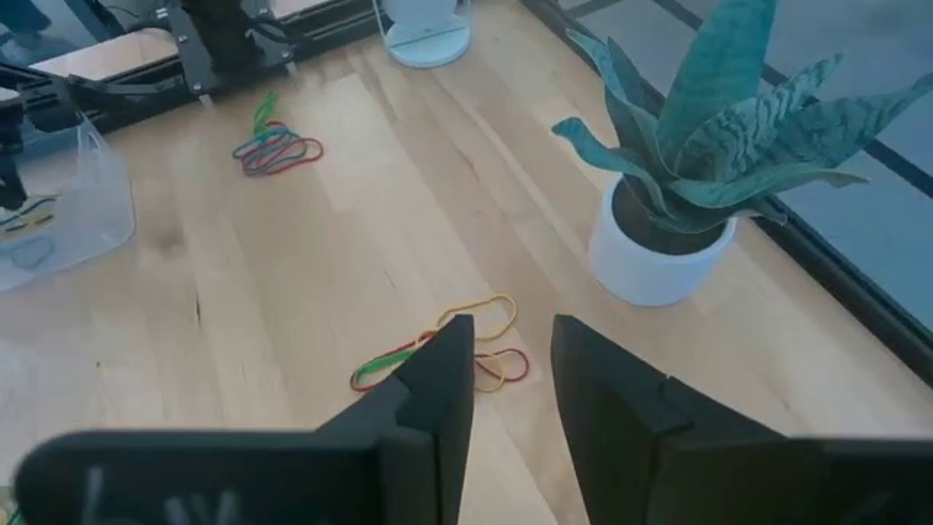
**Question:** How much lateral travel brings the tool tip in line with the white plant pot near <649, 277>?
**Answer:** That's 0.131 m to the right.

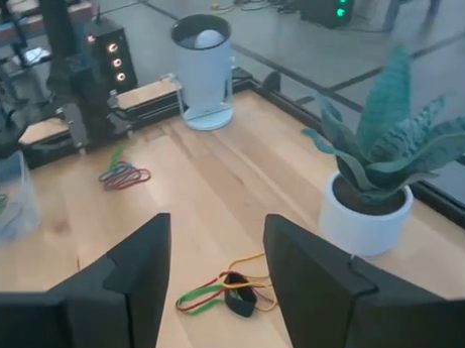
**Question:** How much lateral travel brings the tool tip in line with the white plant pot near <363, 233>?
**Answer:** That's 0.205 m to the right.

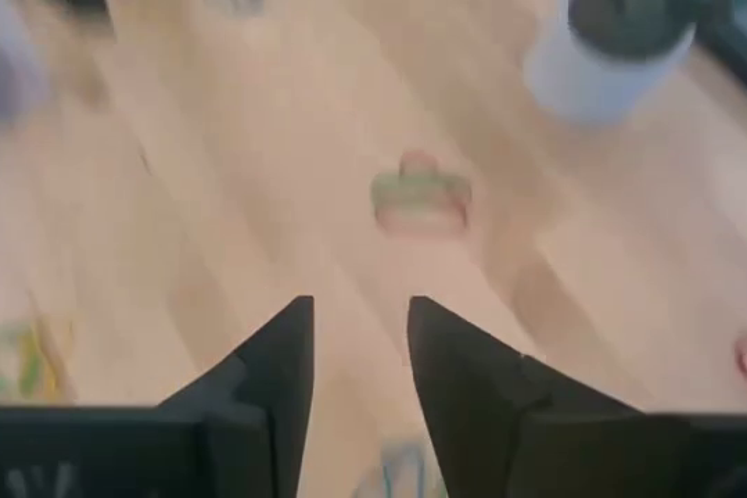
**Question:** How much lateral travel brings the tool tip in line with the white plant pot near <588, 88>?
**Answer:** That's 0.206 m to the right.

